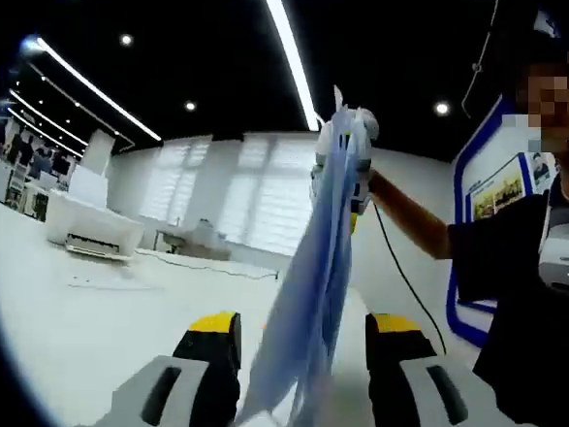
How far off is the spot at x=363, y=231 from whoever took this picture (m)? Answer in a sentence.
The spot at x=363, y=231 appears at a camera distance of 2.31 metres.
Please determine how far apart the spot at x=426, y=189 and the spot at x=300, y=175 are. Measure in m. Answer in a sentence.
Measured point to point, the spot at x=426, y=189 and the spot at x=300, y=175 are 1.73 metres apart.
What distance separates the spot at x=300, y=175 from the camera (m)? Answer in a sentence.
From where the picture was taken, the spot at x=300, y=175 is about 2.78 metres away.
Measure the spot at x=363, y=231 to the spot at x=366, y=180, straight line. Measure in m. Answer in a sentence.
The spot at x=363, y=231 and the spot at x=366, y=180 sit about 2.21 metres from each other.
Could you tell me how far apart the spot at x=290, y=250 and the spot at x=169, y=342 really are (m)? Answer in a sentence.
The distance of the spot at x=290, y=250 from the spot at x=169, y=342 is about 2.32 metres.
At what distance from the camera does the spot at x=426, y=189 appear (m)? Answer in a sentence.
Looking through the camera, the spot at x=426, y=189 is about 2.17 metres away.
Checking: how far is the spot at x=290, y=250 from my camera right now (m)? Answer in a sentence.
In this image, the depth of the spot at x=290, y=250 is roughly 2.52 metres.
Tell me whether the spot at x=169, y=342 is closer to the camera than the spot at x=129, y=237. (yes/no)
yes
